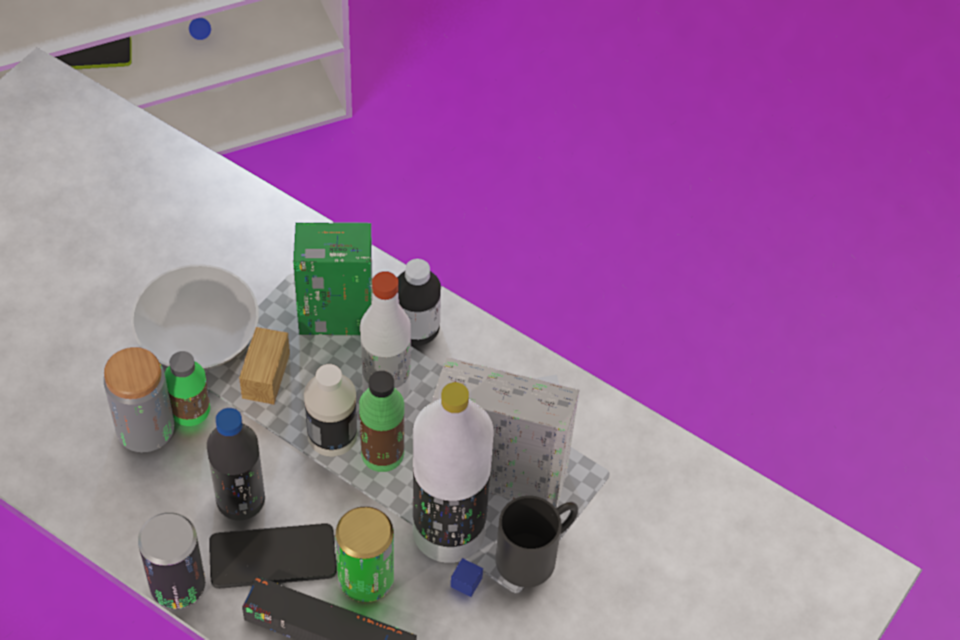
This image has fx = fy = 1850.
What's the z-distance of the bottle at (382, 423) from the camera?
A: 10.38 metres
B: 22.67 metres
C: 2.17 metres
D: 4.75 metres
C
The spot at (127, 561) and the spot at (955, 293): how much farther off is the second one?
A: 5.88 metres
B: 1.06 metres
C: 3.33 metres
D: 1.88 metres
B
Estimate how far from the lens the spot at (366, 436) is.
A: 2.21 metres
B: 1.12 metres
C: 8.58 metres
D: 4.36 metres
A
